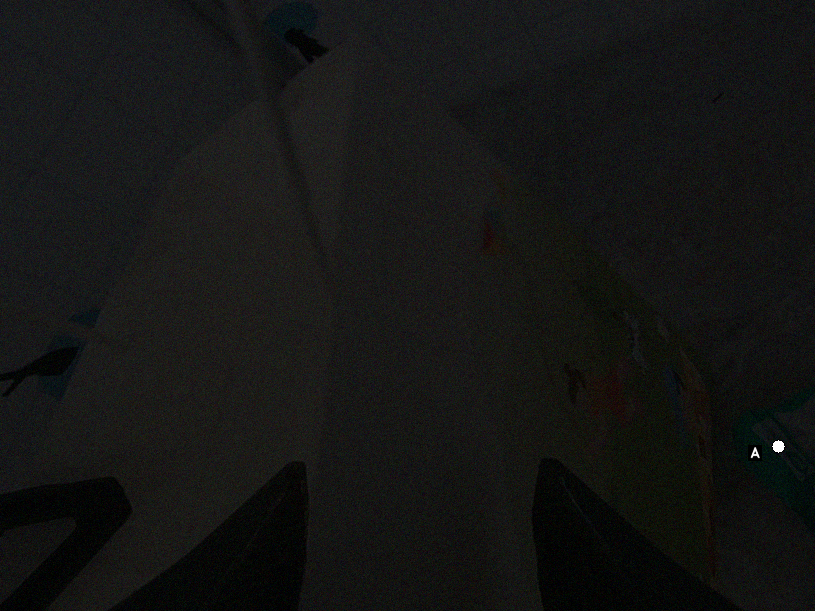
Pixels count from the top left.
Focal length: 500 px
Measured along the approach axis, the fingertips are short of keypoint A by 0.109 m.
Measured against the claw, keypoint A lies right.
